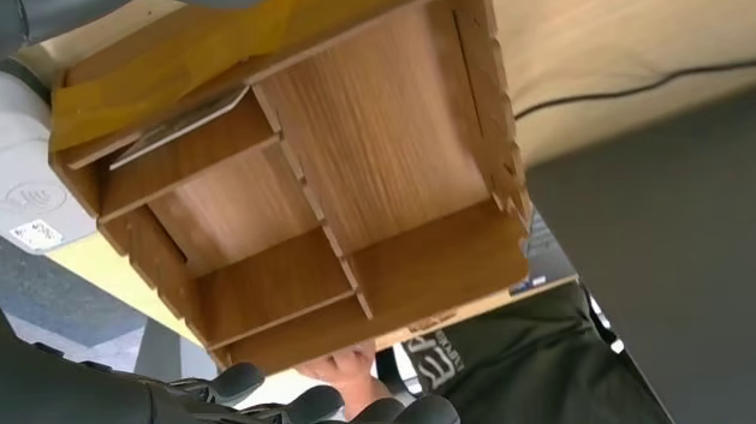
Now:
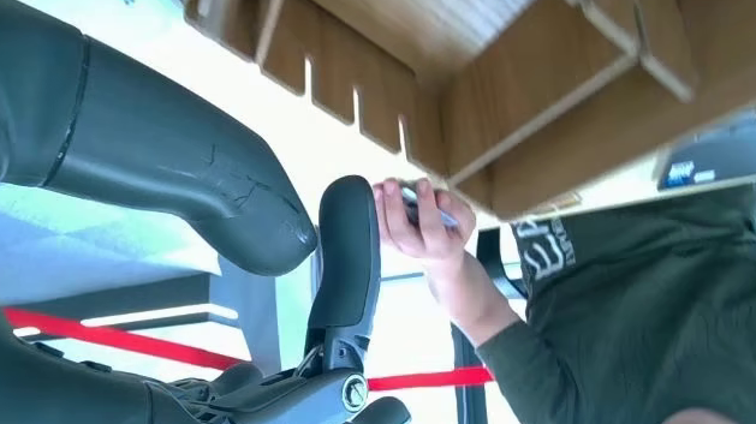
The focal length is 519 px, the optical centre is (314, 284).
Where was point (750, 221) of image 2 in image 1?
[583, 312]
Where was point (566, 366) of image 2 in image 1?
out of view
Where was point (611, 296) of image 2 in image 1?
[500, 393]
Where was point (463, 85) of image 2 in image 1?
[361, 240]
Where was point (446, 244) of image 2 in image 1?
[355, 365]
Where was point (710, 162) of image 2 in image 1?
[540, 270]
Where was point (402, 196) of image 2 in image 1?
hidden
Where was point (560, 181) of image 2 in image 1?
[445, 299]
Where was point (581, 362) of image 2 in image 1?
out of view
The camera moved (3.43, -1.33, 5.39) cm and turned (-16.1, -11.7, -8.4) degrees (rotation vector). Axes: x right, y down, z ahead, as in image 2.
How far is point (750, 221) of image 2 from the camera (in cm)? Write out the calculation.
Same point in image 1: (583, 312)
Lens distortion: small
Corrected for the turn = (583, 312) rotated by (16.1, 11.7, 8.4) degrees = (744, 212)
Disparity in y = 212 − 221 = -9 px, too small to triangulate
Estimated depth ≈ 73.8 cm
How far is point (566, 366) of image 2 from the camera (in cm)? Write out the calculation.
Same point in image 1: out of view, so can't triangulate
Estimated depth ≈ 77.2 cm
